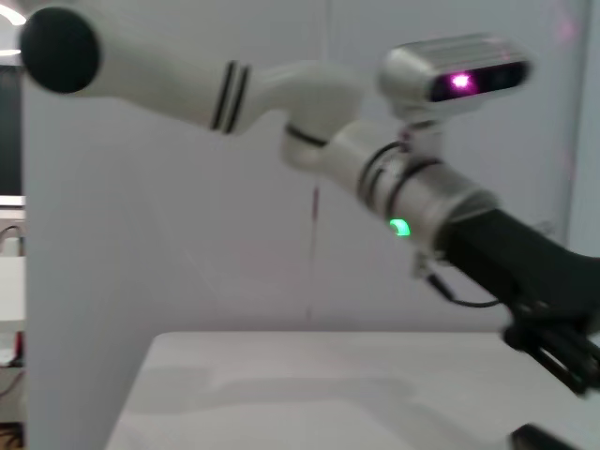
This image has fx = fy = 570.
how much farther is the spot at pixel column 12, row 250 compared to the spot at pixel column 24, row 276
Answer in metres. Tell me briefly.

Roughly 0.952m.

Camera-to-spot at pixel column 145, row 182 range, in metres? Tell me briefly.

It's about 0.697m away.

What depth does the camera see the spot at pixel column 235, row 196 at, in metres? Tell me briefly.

0.717m.

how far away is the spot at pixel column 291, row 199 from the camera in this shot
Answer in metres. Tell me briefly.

About 0.729m from the camera.

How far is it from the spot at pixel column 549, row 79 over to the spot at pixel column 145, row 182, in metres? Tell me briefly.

Looks like 0.543m.

